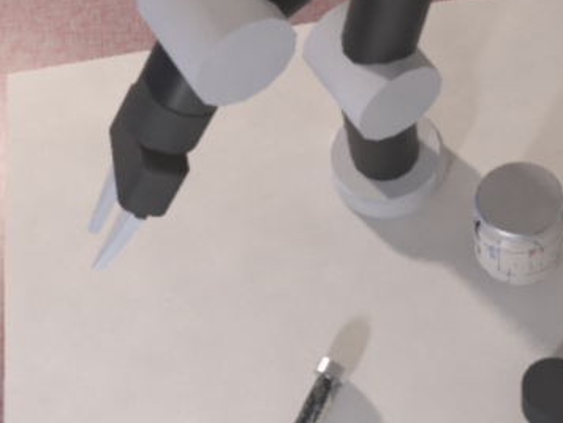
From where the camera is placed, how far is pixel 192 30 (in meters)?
1.060

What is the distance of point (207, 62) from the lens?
1.056 m

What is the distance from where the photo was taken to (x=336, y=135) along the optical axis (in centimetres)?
146.5

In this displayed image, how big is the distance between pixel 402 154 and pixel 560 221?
0.548 feet

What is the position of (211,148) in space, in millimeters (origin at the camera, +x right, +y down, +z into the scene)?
(-75, -67, 1521)

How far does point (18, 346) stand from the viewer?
144.3cm

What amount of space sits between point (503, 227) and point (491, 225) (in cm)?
1.2

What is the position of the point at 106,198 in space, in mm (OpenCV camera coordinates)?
(-157, -11, 1277)

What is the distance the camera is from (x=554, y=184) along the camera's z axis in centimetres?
132.9

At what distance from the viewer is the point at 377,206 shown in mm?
1429

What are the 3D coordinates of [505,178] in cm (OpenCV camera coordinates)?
(20.7, -3.1, 133.9)

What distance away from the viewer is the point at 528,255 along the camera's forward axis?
1.336 meters

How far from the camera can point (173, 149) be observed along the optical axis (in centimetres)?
116.0

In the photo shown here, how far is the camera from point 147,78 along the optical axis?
1.130 m
